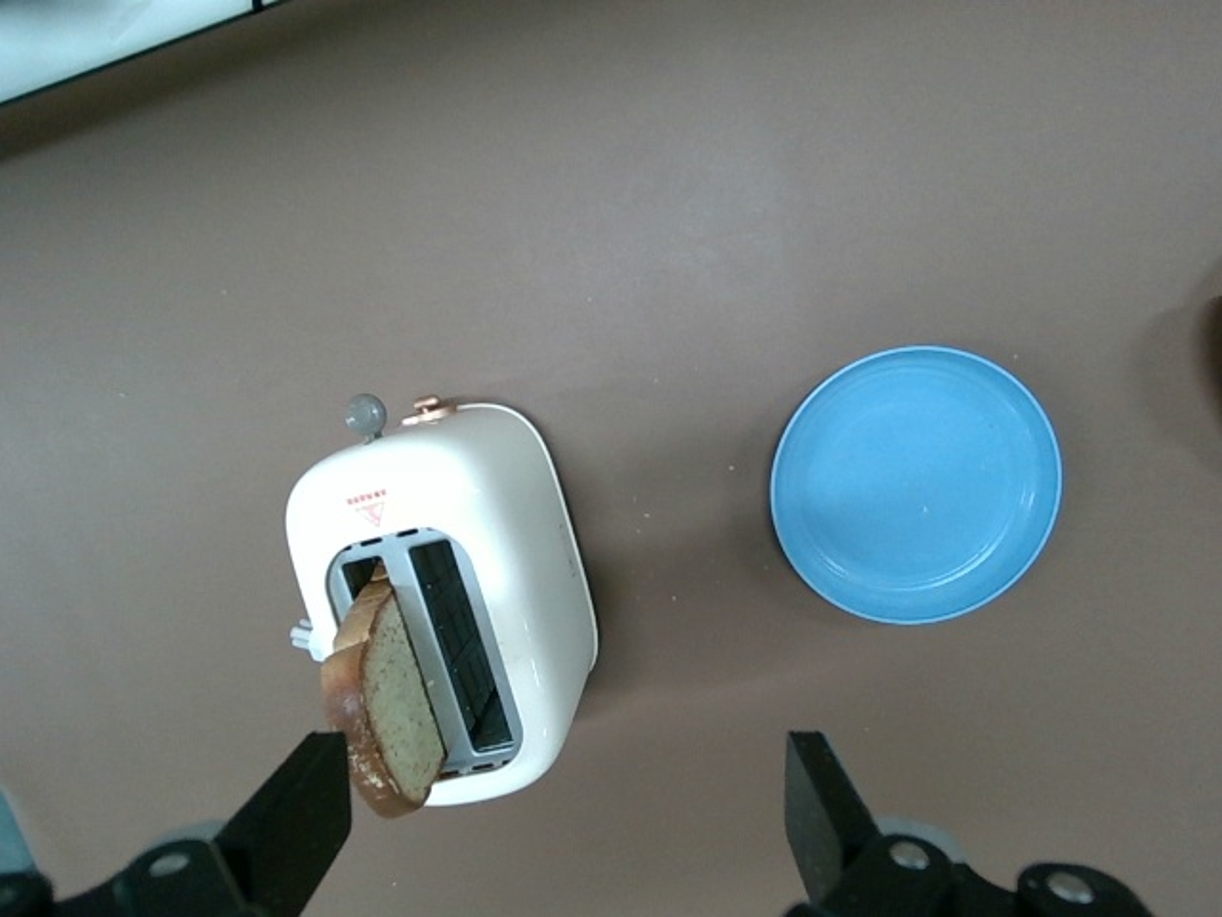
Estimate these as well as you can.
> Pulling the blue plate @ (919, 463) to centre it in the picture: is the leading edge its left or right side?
Left.
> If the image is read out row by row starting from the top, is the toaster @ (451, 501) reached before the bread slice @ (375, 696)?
Yes.
